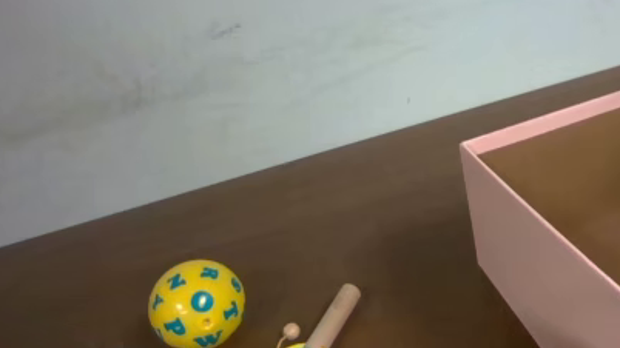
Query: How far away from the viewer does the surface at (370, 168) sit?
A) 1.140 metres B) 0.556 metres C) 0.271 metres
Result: B)
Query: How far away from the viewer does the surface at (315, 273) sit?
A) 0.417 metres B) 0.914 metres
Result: A)
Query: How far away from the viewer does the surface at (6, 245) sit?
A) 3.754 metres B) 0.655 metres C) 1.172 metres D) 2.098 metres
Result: B)
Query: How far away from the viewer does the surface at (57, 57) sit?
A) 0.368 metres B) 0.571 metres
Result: B)
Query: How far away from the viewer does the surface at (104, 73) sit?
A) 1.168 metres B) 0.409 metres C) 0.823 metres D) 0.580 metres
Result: D)
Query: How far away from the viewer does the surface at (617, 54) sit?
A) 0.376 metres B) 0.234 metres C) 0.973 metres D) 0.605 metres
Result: D)
